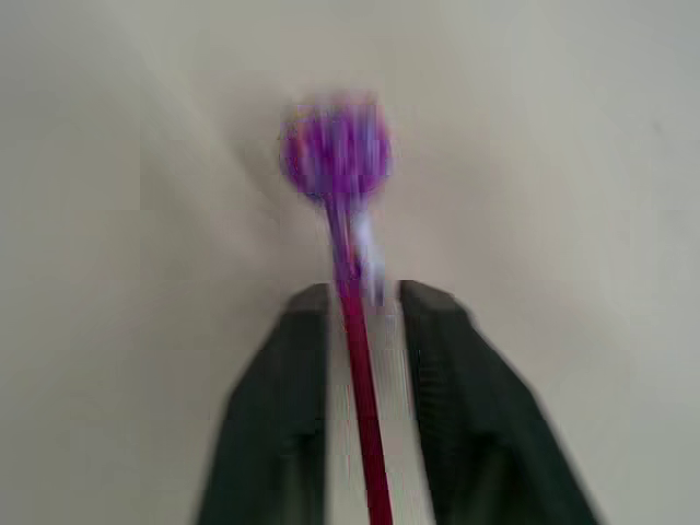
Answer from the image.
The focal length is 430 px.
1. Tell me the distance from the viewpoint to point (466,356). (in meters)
About 0.069 meters.
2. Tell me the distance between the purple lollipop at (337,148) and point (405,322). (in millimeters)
About 42 millimeters.
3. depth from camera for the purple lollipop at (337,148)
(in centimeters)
About 10.0 centimeters.
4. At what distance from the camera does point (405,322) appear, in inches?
About 3.5 inches.
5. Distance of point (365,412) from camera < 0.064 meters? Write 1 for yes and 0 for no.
0
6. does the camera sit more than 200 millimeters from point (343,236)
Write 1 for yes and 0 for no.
0
